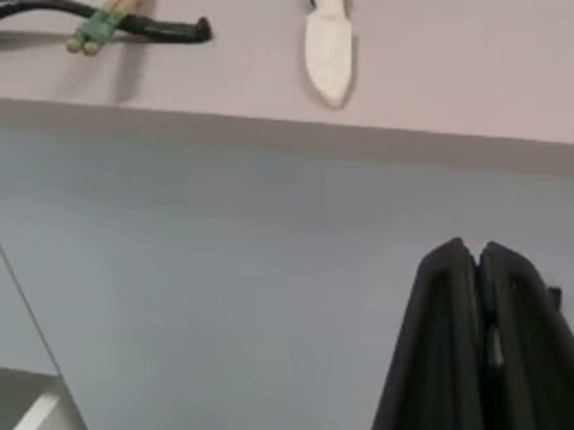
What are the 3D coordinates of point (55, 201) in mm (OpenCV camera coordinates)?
(-124, -5, 430)

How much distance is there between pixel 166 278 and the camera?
43.7 cm

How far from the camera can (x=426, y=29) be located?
0.42 metres

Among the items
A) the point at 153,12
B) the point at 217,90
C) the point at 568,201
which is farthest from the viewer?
the point at 153,12

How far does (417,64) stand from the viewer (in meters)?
0.38

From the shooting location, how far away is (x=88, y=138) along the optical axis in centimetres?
39.1

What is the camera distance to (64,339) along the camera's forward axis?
51.2 centimetres

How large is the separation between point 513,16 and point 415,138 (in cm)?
16.0

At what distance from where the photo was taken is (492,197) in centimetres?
32.2

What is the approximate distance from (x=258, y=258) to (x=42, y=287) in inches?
6.31

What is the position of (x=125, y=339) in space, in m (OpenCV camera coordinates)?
(-0.102, 0.082, 0.488)

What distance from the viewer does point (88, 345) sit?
1.659 ft

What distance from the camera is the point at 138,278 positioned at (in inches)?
17.57

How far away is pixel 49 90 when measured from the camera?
0.40m

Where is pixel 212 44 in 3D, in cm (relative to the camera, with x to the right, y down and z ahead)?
(-3.9, -9.5, 43.1)

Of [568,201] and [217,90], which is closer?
[568,201]

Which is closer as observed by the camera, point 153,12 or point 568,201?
point 568,201

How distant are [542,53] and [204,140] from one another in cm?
18.5

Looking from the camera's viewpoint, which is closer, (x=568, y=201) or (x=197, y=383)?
(x=568, y=201)

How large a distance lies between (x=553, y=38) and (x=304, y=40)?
140mm

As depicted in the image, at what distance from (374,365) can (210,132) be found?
0.17m

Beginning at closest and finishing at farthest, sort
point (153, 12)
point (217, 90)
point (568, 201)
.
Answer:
point (568, 201) < point (217, 90) < point (153, 12)

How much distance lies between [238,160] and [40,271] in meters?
0.18
